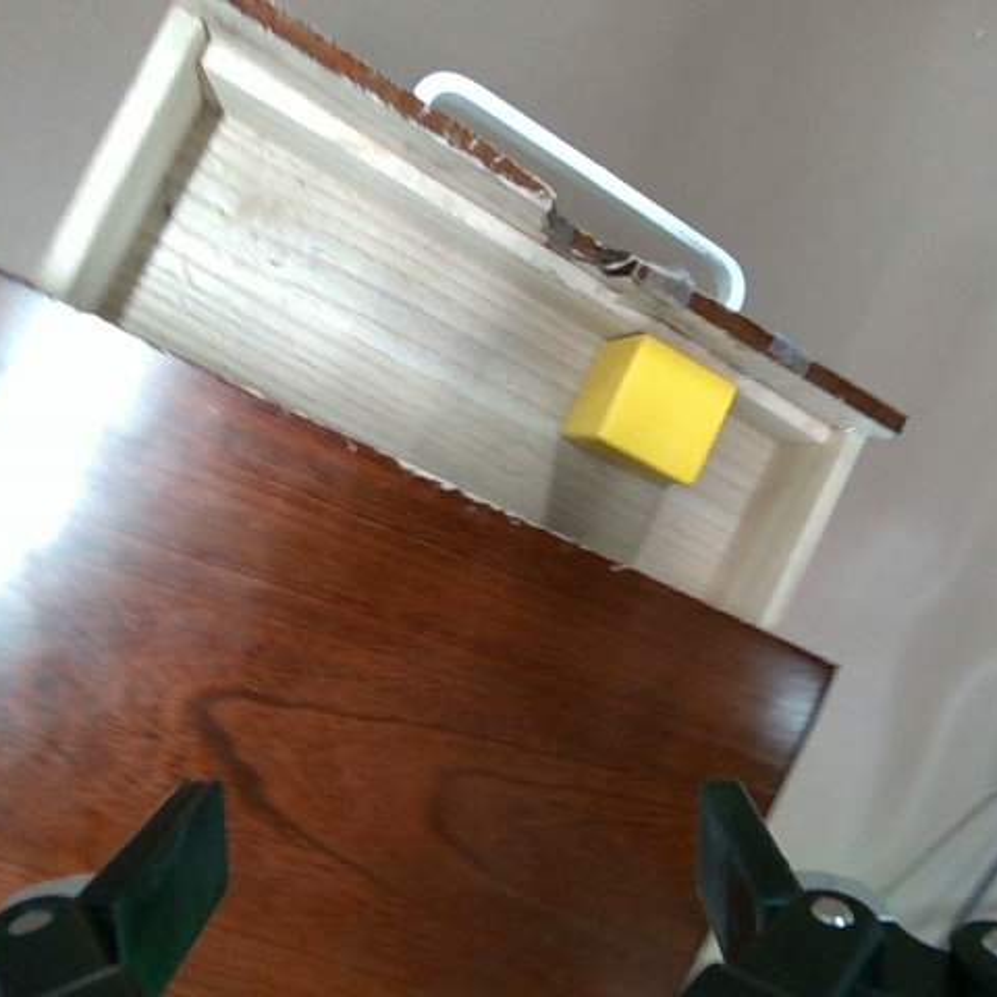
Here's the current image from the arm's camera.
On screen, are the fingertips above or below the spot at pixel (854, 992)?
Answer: Above
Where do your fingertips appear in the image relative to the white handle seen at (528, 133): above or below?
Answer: Below
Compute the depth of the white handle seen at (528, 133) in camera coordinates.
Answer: 33.0 cm
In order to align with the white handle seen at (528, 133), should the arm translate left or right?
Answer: Right
